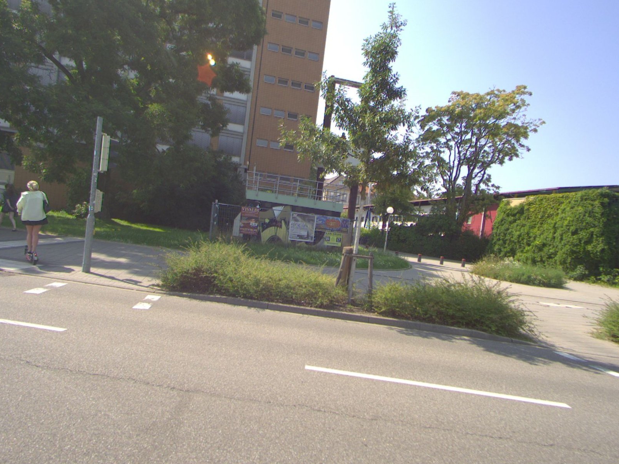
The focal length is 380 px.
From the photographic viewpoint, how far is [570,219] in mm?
26268

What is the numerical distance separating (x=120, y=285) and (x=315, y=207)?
1167 centimetres

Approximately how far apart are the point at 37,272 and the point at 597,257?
29.8m

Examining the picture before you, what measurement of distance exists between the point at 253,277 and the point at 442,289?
4.31m

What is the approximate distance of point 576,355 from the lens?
713 centimetres

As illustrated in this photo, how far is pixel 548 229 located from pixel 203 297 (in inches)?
1130

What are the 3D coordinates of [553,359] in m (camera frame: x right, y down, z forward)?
(4.12, 2.09, 6.56)

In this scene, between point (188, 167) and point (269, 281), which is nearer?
point (269, 281)

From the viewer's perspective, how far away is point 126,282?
8.36m

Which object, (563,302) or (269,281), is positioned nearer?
(269,281)

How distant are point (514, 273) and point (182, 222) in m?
19.2

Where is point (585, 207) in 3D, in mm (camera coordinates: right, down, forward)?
(18251, -1558, 25959)

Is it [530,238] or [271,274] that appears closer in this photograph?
[271,274]

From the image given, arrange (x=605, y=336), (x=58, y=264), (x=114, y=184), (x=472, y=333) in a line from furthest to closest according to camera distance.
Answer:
1. (x=114, y=184)
2. (x=58, y=264)
3. (x=605, y=336)
4. (x=472, y=333)

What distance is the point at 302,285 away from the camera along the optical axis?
7.91 meters

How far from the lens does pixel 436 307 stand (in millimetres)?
7958

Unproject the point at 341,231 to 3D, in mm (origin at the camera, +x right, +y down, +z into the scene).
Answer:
(1475, -20, 18045)

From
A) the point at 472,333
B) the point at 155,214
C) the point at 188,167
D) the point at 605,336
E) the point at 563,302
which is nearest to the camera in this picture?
the point at 472,333

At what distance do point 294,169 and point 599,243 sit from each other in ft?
99.6

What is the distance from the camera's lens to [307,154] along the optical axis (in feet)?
27.8

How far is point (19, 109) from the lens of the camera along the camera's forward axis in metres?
14.7

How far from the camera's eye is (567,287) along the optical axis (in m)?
19.9

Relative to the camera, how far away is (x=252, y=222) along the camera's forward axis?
17247 millimetres
